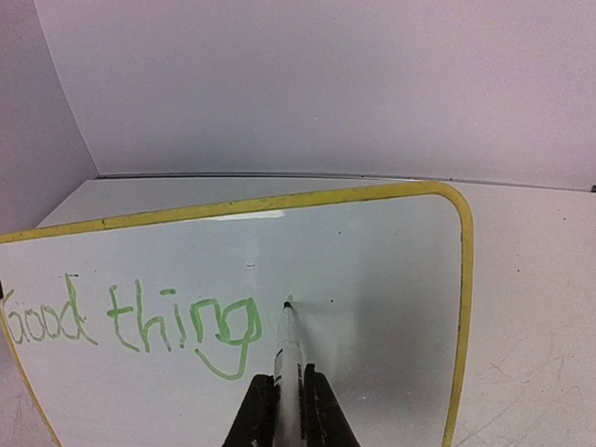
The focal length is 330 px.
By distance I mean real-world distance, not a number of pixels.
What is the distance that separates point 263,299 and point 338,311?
0.112 ft

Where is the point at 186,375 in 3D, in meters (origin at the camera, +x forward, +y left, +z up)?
(0.156, 0.058, -0.080)

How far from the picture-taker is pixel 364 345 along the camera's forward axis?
14.5 cm

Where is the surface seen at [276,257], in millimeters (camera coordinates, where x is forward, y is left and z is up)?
(142, 9, -15)

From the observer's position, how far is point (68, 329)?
0.159 metres

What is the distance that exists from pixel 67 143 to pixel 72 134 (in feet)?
0.097

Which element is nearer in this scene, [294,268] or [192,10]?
[294,268]

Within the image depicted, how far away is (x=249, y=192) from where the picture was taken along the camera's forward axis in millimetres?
544

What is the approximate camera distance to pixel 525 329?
0.267m

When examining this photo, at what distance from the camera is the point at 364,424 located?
0.496 feet

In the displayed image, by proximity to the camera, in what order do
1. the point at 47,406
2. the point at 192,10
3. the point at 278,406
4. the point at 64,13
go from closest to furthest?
the point at 278,406, the point at 47,406, the point at 192,10, the point at 64,13

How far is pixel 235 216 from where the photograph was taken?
14.1 centimetres

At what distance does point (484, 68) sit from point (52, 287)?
0.544 m

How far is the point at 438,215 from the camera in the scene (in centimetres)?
13.4

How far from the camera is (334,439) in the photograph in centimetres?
6.2

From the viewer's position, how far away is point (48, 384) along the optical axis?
168 mm

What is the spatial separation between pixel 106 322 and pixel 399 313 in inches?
5.98

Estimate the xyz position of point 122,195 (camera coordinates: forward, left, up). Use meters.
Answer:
(0.623, 0.365, 0.058)

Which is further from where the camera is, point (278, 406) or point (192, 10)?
point (192, 10)

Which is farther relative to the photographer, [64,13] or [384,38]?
[64,13]

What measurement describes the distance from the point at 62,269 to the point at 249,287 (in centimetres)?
11.2

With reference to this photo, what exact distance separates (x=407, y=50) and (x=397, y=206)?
1.270 ft

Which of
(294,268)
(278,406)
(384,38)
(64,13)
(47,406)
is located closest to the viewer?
(278,406)
